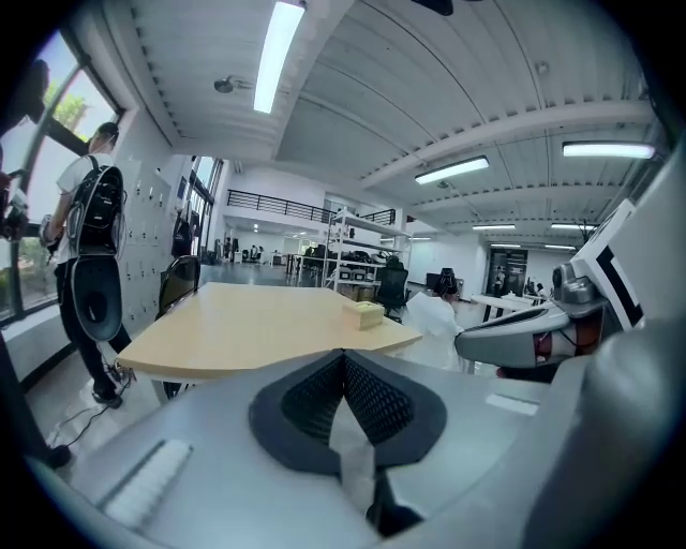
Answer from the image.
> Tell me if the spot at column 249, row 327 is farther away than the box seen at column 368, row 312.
No.
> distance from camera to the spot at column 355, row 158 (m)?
Approx. 2.438 m.
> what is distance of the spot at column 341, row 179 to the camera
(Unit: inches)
Approx. 118.6 in.
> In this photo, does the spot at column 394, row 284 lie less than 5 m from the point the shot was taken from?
Yes.
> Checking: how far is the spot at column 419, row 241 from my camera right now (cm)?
Approx. 516.0 cm.
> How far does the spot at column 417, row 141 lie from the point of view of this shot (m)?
Approx. 1.779 m.
